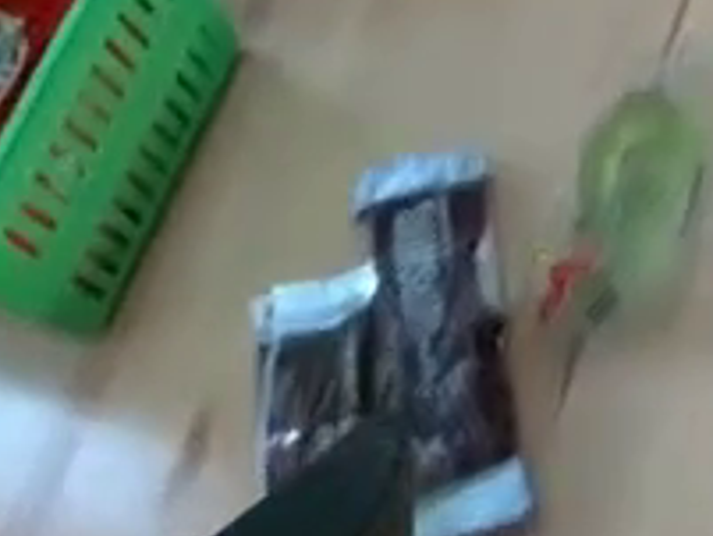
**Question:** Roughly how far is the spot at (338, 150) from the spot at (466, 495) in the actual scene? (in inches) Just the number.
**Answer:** 4.0

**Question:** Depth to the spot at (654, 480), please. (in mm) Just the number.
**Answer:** 199

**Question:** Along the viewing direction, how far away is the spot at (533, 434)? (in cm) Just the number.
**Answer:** 21.6

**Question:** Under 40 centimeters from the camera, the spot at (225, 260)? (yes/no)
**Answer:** Yes.

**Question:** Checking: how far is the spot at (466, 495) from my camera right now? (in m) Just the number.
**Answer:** 0.204

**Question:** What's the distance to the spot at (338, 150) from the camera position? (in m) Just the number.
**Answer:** 0.277

